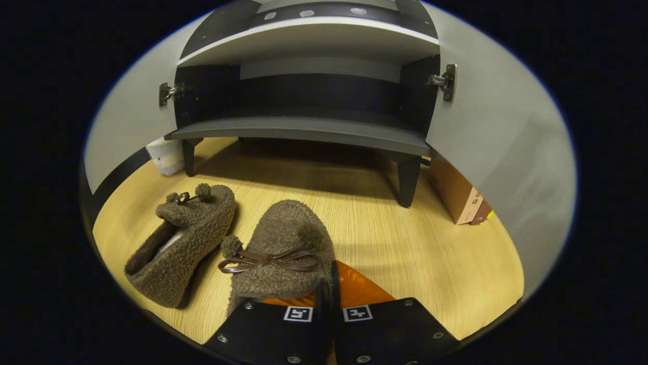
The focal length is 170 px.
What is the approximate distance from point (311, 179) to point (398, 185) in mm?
175

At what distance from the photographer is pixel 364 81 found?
0.372 meters

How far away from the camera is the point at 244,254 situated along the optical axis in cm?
11.2

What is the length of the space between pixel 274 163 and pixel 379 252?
11.34 inches

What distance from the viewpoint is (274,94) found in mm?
424

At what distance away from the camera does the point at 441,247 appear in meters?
0.183

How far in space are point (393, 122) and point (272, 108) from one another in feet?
0.945

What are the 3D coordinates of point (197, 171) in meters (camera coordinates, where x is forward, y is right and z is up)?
(0.312, -0.303, 0.031)

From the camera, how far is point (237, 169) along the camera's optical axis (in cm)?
32.9

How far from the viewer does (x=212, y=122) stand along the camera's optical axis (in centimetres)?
25.4

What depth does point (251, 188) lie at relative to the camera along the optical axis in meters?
0.278

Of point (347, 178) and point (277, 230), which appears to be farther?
point (347, 178)

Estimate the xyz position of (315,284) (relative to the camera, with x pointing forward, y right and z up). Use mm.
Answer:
(92, -6, -77)

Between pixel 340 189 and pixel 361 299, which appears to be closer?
pixel 361 299

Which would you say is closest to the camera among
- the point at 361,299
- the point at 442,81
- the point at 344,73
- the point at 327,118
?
the point at 361,299

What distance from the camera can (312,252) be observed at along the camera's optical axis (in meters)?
0.121

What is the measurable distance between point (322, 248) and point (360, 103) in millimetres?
435

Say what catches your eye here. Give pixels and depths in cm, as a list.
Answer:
- wooden floor [408, 244]: 19.4 cm
- cardboard box [457, 194]: 21.7 cm
